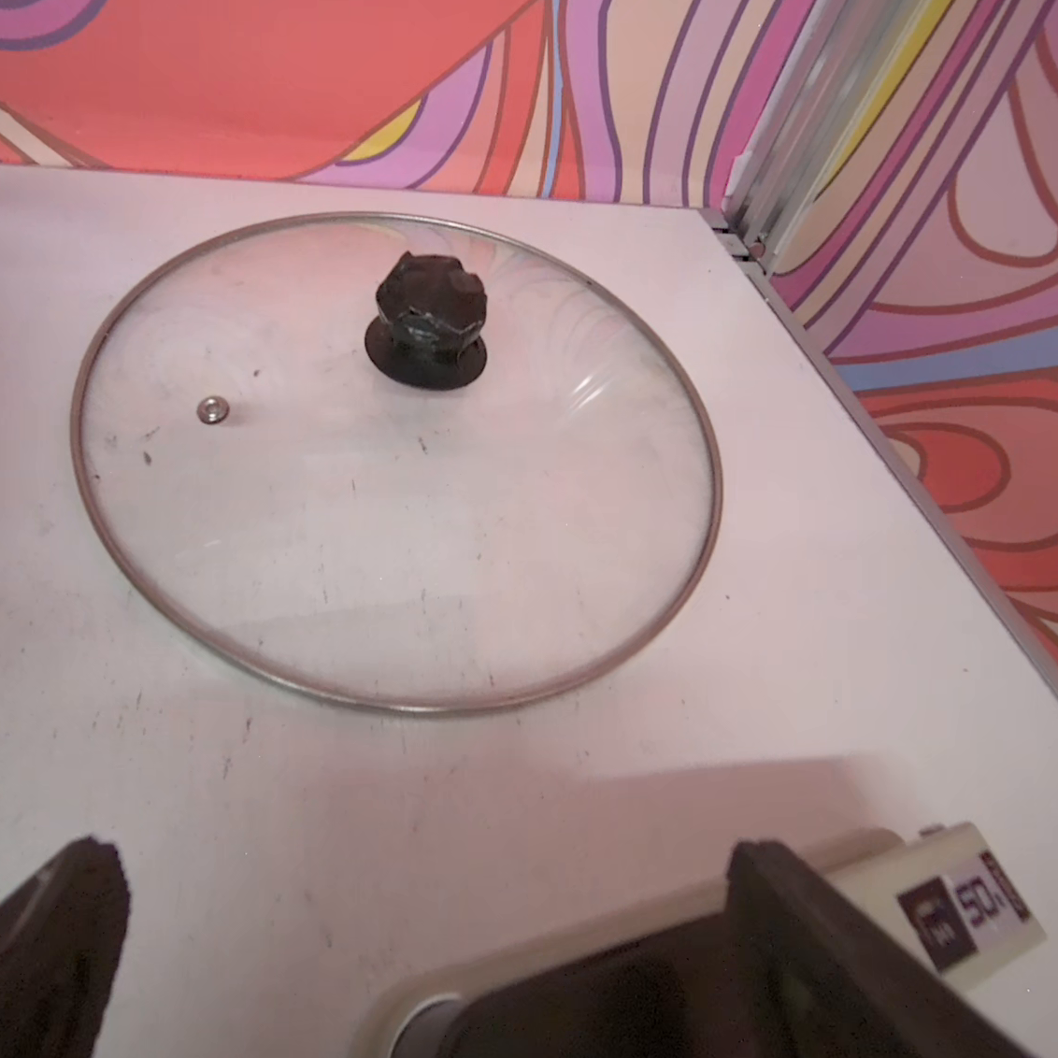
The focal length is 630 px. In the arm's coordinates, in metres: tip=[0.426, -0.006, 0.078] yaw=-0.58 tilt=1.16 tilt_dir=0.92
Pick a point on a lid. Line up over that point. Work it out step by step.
Lid: pixel (396, 450)
Where the gripper would land: (401, 951)
Offset right in the picture ≈ -0.010 m
Offset up in the picture ≈ 0.148 m
Picture right, in the arm's axes = (cos(yaw), sin(yaw)) = (cos(-0.58), sin(-0.58)) = (0.836, -0.548)
Picture up, in the arm's axes = (-sin(yaw), cos(yaw)) = (0.548, 0.836)
Move = offset right × picture right + offset up × picture up = -0.010 × (0.836, -0.548) + 0.148 × (0.548, 0.836) = (0.073, 0.129) m
Goal = tip + move = (0.426, -0.006) + (0.073, 0.129) = (0.499, 0.123) m
Distance to move = √(0.073² + 0.129²) = 0.148 m
Lined up to begin with (within 0.02 m)? 0.148 ≥ 0.02, so no
